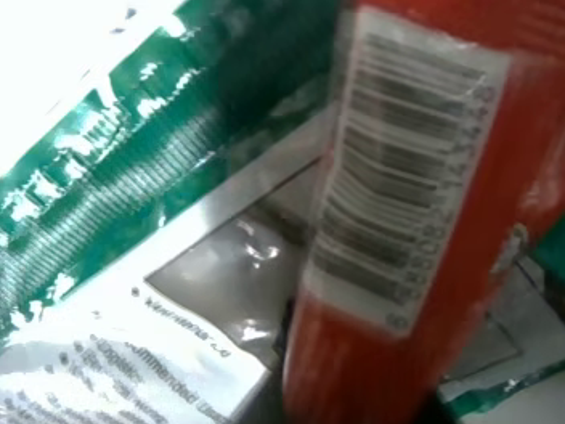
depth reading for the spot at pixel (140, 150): 0.074 m
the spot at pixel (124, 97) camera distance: 0.070 m
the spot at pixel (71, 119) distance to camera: 0.073 m
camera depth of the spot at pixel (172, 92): 0.069 m
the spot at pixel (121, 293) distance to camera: 0.087 m
